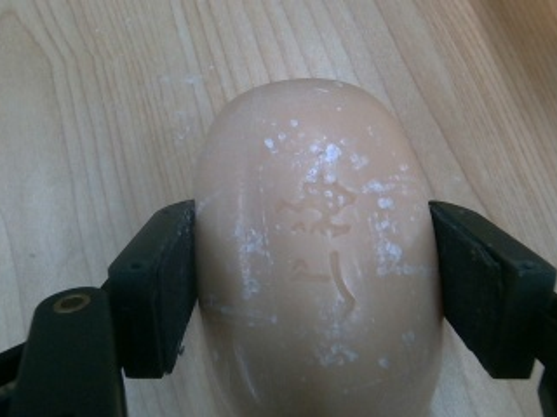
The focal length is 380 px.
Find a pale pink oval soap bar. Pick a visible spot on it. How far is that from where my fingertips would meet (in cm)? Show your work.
Where the fingertips would meet: pixel (312, 237), depth: about 11.2 cm
Pale pink oval soap bar: pixel (317, 261), depth: about 7.5 cm
Forward = object depth - fingertip depth = 7.5 - 11.2 = -3.7 cm
Right of the fingertips: about -0.2 cm
Down from the fingertips: about 0.2 cm
Total distance = sqrt(forward^2 + right^2 + down^2) = sqrt((-3.7)^2 + (-0.2)^2 + 0.2^2) = 3.7 cm
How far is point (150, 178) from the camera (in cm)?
11.1
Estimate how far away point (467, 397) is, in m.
0.100
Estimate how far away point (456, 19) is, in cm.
12.3
